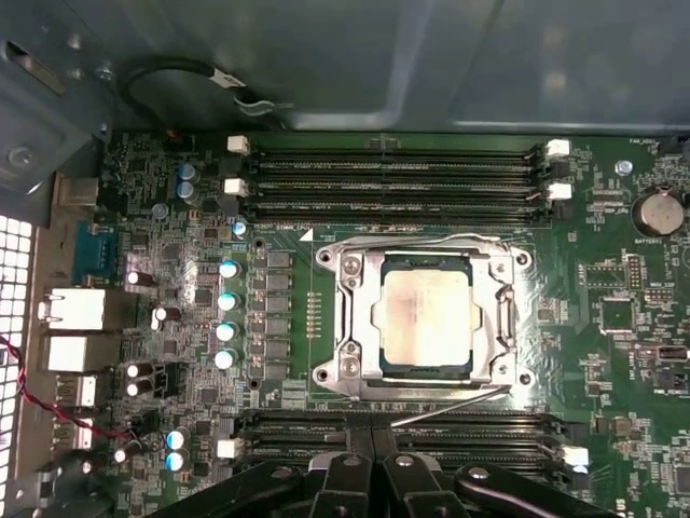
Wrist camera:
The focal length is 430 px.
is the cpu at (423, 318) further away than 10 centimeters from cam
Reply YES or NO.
YES
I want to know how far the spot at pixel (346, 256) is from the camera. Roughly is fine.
approximately 20 centimeters
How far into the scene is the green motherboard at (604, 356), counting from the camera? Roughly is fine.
approximately 20 centimeters
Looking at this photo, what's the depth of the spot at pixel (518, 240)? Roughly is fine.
approximately 21 centimeters
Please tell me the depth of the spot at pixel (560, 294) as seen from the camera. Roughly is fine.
approximately 20 centimeters
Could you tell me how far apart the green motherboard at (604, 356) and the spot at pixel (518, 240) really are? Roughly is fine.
approximately 7 centimeters
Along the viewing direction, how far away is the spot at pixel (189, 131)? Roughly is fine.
approximately 21 centimeters
